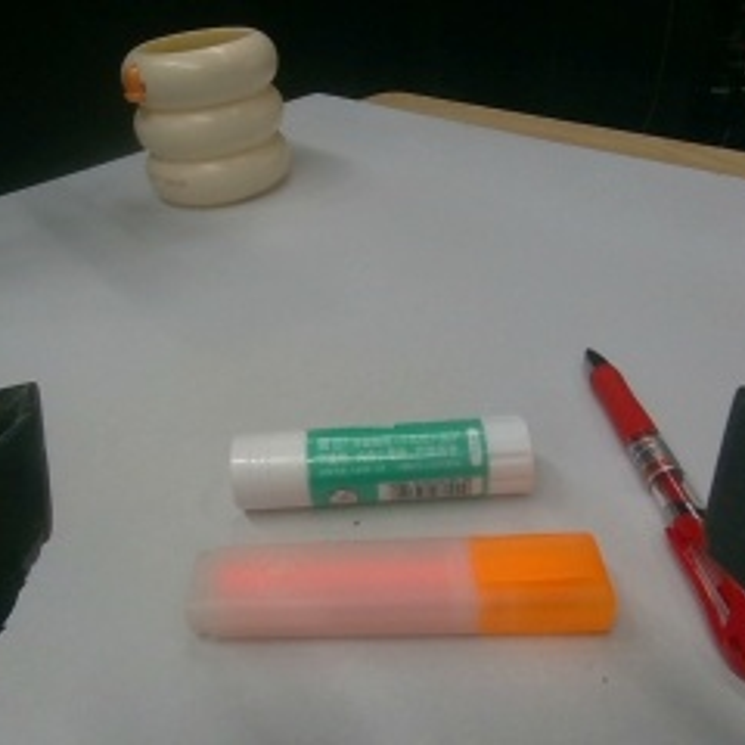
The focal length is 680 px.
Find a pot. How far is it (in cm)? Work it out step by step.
Position in the image: (209, 119)
Opposite edges: (134, 128), (282, 108)
Size in pixels = sqrt((282 - 134)^2 + (128 - 108)^2) = 149 px
True size ≈ 9.9 cm
Distance from the camera = focal length * true size / size in pixels = 680 * 9.9 / 149 = 45.2 cm
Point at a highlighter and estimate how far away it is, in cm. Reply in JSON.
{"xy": [405, 588], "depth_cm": 18.1}
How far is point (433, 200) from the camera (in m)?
0.42
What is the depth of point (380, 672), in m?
0.18
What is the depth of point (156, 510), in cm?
23.8
